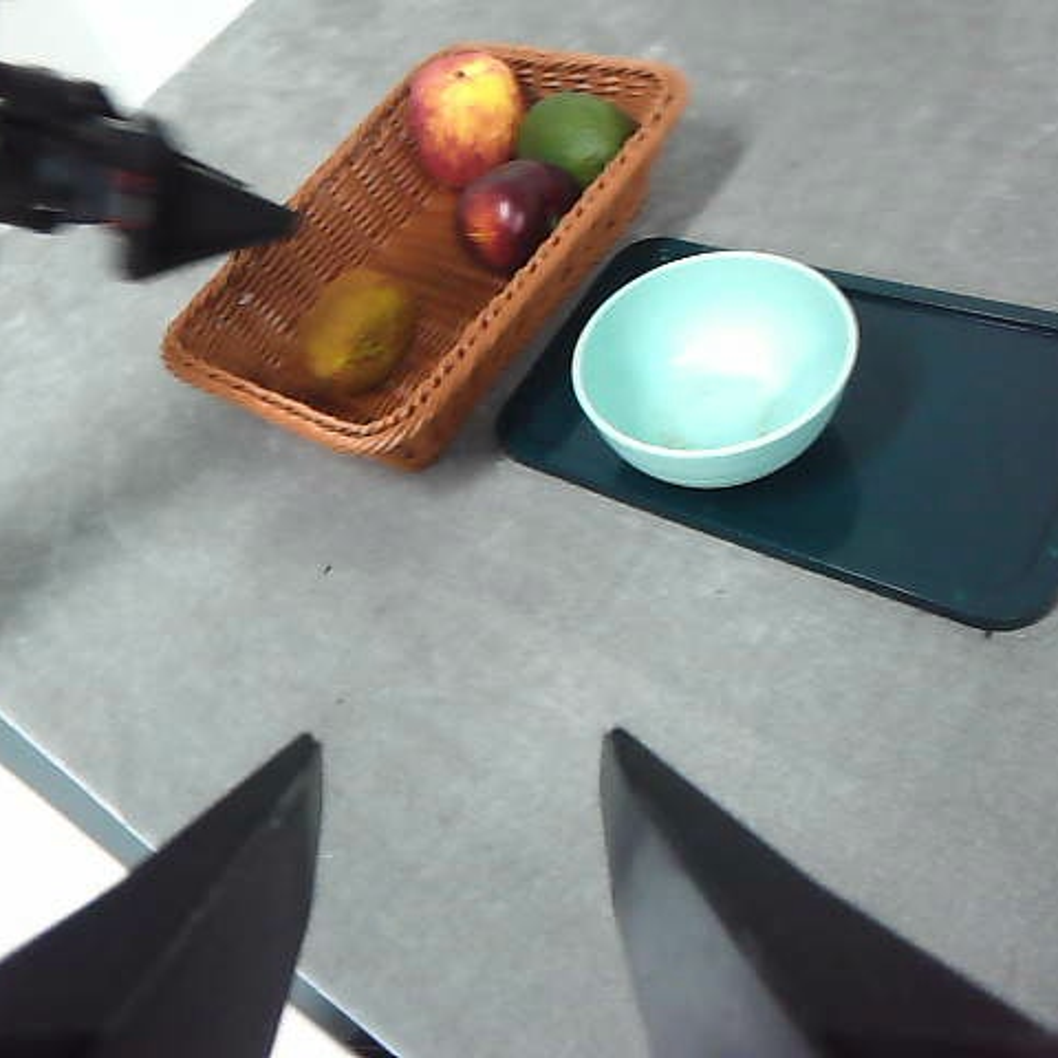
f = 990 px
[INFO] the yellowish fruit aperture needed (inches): 2.8
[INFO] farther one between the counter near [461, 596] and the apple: apple
